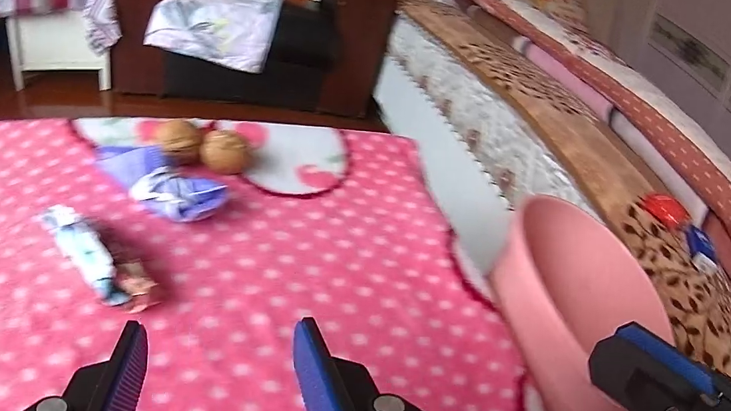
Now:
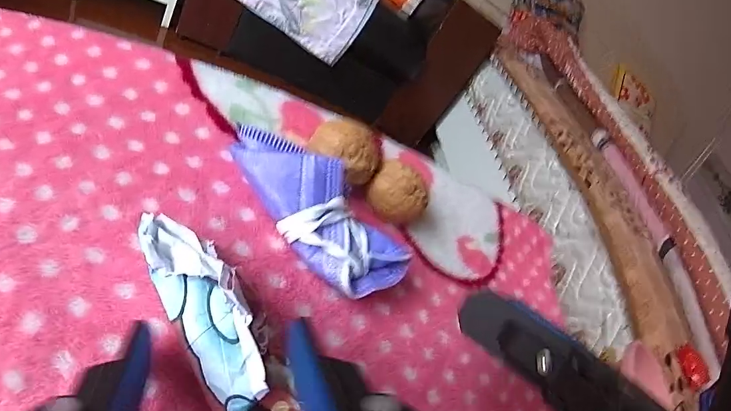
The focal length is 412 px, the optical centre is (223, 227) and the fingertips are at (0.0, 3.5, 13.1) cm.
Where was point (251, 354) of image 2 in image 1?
[99, 253]
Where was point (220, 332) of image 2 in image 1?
[84, 250]
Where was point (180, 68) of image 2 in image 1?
[69, 126]
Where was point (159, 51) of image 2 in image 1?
[56, 119]
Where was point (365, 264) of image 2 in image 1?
[191, 200]
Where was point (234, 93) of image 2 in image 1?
[104, 129]
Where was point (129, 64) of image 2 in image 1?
[37, 135]
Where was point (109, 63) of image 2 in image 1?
[26, 138]
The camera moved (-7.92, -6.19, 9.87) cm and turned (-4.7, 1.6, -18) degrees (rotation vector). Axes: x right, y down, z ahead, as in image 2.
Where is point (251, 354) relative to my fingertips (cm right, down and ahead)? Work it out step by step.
In image 1: (99, 253)
Lens distortion: small
Without the rotation = (99, 253) rotated by (4.7, -1.6, 18) degrees = (90, 178)
Parallax in y = 178 - 354 = -176 px
Pixels from centre = 178 - 227 = -49 px
Depth = (focal length · move down - pixels from centre · move ahead) / parallax = (412 · (-6.19) - (-49) · 9.87) / (-176) = (-2550.28 - (-483.63)) / (-176) = -2066.65 / (-176) = 11.7 cm
Right of the camera = (x - centre x) · depth / focal length = (251 - 223) · 11.7 / 412 = 0.8 cm
Down from the camera = (y - centre y) · depth / focal length = (354 - 227) · 11.7 / 412 = 3.6 cm
Offset = (right, down, depth) - fingertips = (0.8, 3.6, 11.7) - (0.0, 3.5, 13.1) = (0.8, 0.1, -1.4) cm
Between the fingers? yes
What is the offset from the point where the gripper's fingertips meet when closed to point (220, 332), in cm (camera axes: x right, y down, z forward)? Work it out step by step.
In image 1: (84, 250)
Lens distortion: small
Without the rotation = (84, 250) rotated by (4.7, -1.6, 18) degrees = (76, 170)
Parallax in y = 170 - 332 = -162 px
Pixels from centre = 170 - 227 = -57 px
Depth = (focal length · move down - pixels from centre · move ahead) / parallax = (412 · (-6.19) - (-57) · 9.87) / (-162) = (-2550.28 - (-562.59)) / (-162) = -1987.69 / (-162) = 12.3 cm
Right of the camera = (x - centre x) · depth / focal length = (220 - 223) · 12.3 / 412 = -0.1 cm
Down from the camera = (y - centre y) · depth / focal length = (332 - 227) · 12.3 / 412 = 3.1 cm
Offset = (right, down, depth) - fingertips = (-0.1, 3.1, 12.3) - (0.0, 3.5, 13.1) = (-0.1, -0.4, -0.8) cm
Between the fingers? yes
